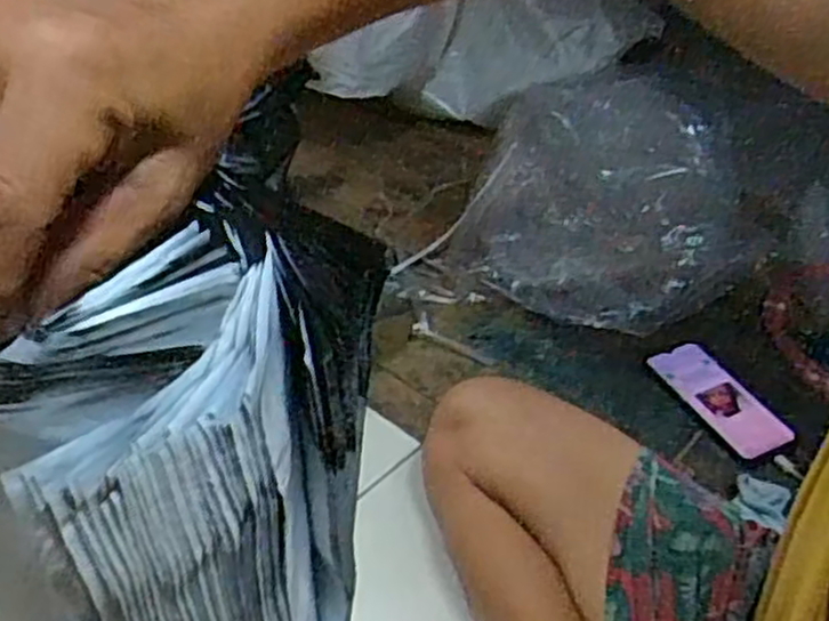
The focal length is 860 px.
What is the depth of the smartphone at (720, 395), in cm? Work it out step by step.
Edge pixels: (666, 352), (773, 450)
Real size parallel to the image plane ≈ 14.9 cm
Size in pixels = √((773 - 666)² + (450 - 352)²) = 145 px
Depth = focal length × real size / size in pixels = 860 × 14.9 / 145 = 88.4 cm
